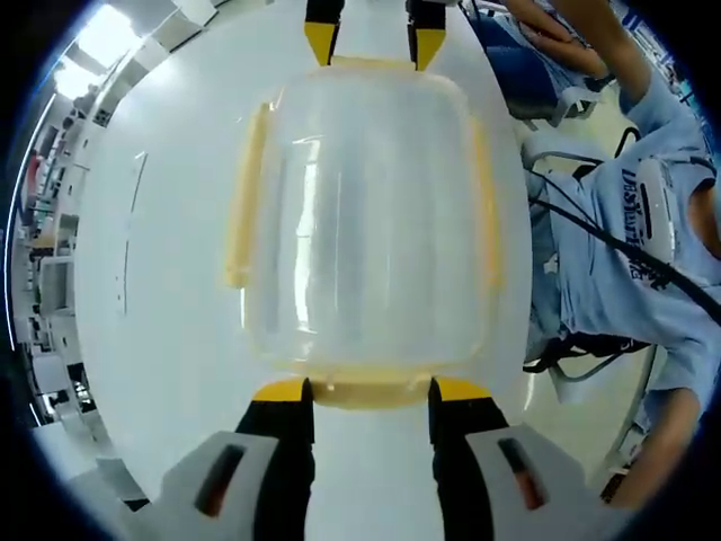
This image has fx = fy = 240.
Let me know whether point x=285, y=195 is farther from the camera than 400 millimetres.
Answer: No.
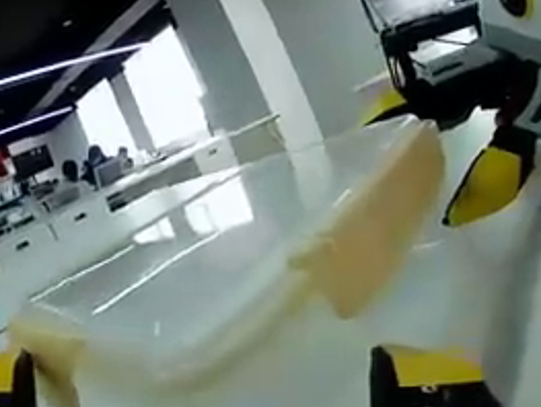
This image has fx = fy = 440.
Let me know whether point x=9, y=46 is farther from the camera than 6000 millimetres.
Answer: No.
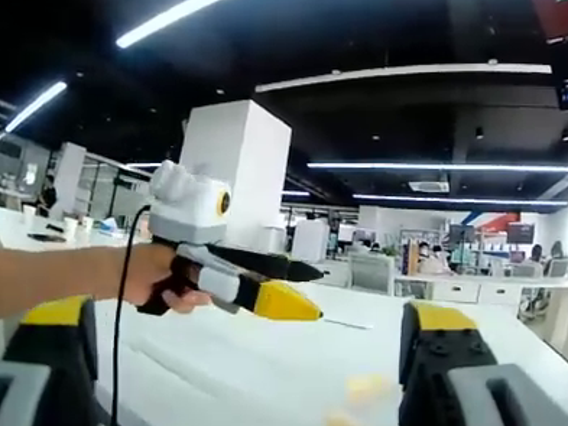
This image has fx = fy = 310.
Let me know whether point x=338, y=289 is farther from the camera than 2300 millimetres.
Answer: No.
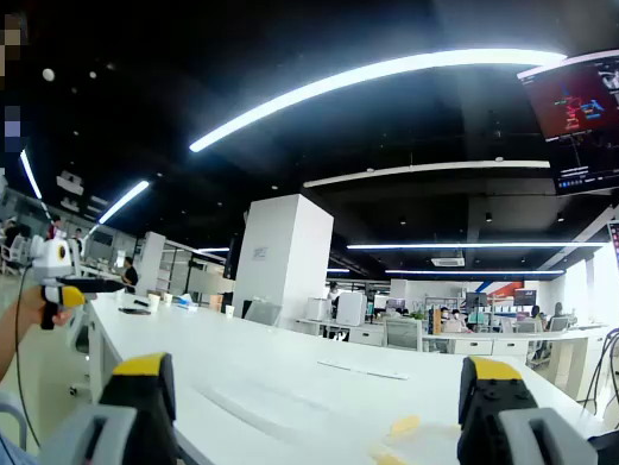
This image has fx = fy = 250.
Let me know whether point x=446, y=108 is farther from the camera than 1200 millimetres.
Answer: Yes.
